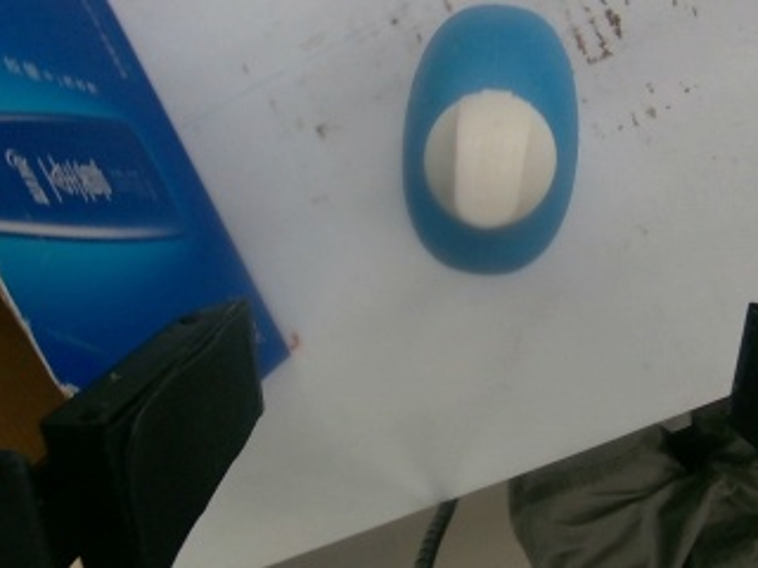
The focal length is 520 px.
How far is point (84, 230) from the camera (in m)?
0.214
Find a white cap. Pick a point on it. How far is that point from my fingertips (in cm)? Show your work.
Where the fingertips would meet: pixel (484, 318), depth ≈ 11.4 cm
White cap: pixel (491, 143), depth ≈ 11.9 cm
Forward = object depth - fingertip depth = 11.9 - 11.4 = 0.5 cm
Right of the fingertips ≈ 0.2 cm
Down from the fingertips ≈ -4.0 cm
Total distance = √(forward² + right² + down²) = √(0.5² + 0.2² + (-4.0)²) = 4.0 cm
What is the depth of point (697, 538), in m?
0.458
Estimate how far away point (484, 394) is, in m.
0.338
